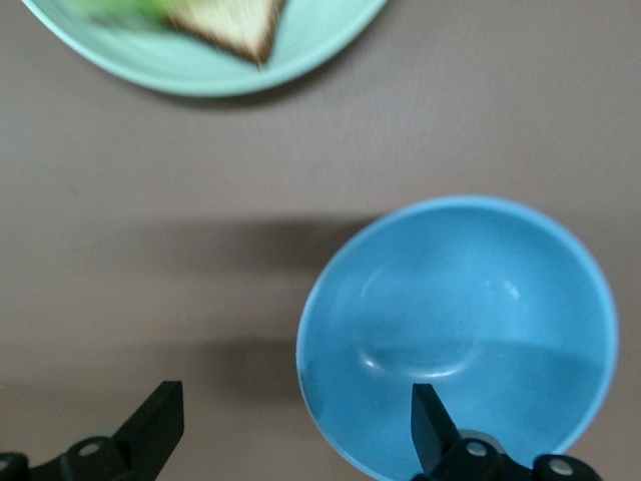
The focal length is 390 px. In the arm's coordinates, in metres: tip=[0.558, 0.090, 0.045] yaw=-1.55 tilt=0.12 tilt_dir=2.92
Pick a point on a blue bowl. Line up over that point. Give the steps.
Blue bowl: pixel (471, 296)
Where the gripper would land: (299, 387)
Gap right in the picture ≈ 0.085 m
Gap up in the picture ≈ 0.027 m
Picture right, in the arm's axes = (cos(yaw), sin(yaw)) = (cos(-1.55), sin(-1.55)) = (0.021, -1.000)
Picture up, in the arm's axes = (-sin(yaw), cos(yaw)) = (1.000, 0.021)
Move = gap right · picture right + gap up · picture up = 0.085 · (0.021, -1.000) + 0.027 · (1.000, 0.021) = (0.029, -0.084) m
New position = tip + move = (0.558, 0.090) + (0.029, -0.084) = (0.587, 0.006) m
Length of the move = √(0.029² + (-0.084)²) = 0.089 m
Lined up to begin with (within 0.02 m)? 0.089 ≥ 0.02, so no
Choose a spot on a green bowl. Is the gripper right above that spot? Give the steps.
Green bowl: pixel (152, 55)
Where the gripper would land: (299, 387)
Gap right in the picture ≈ -0.069 m
Gap up in the picture ≈ 0.147 m
Picture right, in the arm's axes = (cos(yaw), sin(yaw)) = (cos(-1.55), sin(-1.55)) = (0.021, -1.000)
Picture up, in the arm's axes = (-sin(yaw), cos(yaw)) = (1.000, 0.021)
Move = gap right · picture right + gap up · picture up = -0.069 · (0.021, -1.000) + 0.147 · (1.000, 0.021) = (0.146, 0.072) m
New position = tip + move = (0.558, 0.090) + (0.146, 0.072) = (0.704, 0.162) m
Length of the move = √(0.146² + 0.072²) = 0.163 m
Lined up (within 0.02 m)? 0.163 ≥ 0.02, so no
